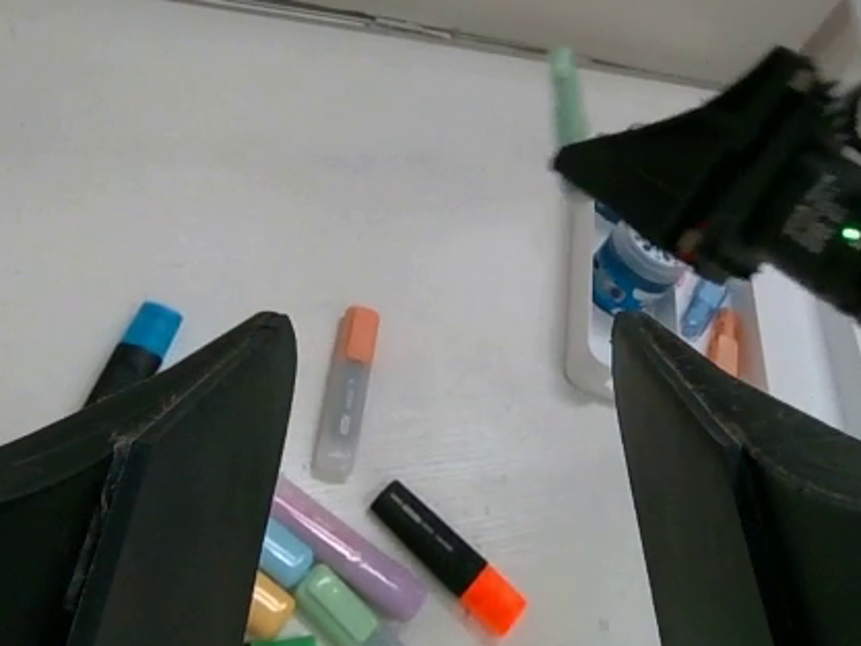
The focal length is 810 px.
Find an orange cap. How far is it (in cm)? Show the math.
Pixel: (492, 601)
Endpoints: (473, 584), (516, 620)
Apparent size = sqrt((516 - 473)^2 + (620 - 584)^2) = 56 px
Real size ≈ 3.0 cm
Distance from the camera = focal length * real size / apparent size = 810 * 3.0 / 56 = 43.4 cm
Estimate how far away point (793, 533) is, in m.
0.061
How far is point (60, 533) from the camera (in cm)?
6.7
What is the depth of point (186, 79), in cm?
62.0
